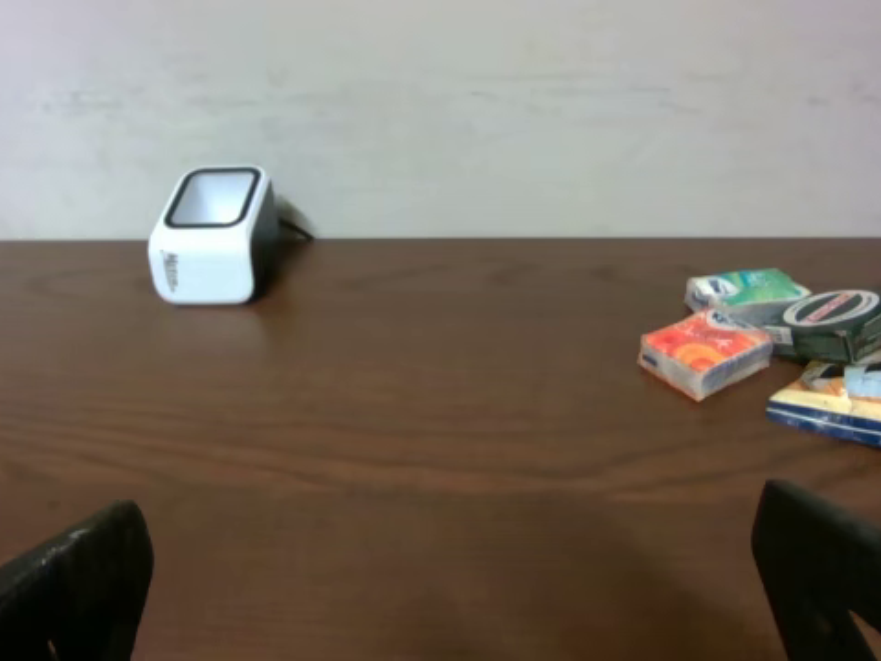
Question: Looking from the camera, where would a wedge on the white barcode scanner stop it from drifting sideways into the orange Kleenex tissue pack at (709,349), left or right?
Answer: right

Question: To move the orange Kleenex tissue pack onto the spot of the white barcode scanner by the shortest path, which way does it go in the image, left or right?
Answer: left

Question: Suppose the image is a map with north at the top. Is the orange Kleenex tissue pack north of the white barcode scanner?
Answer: no

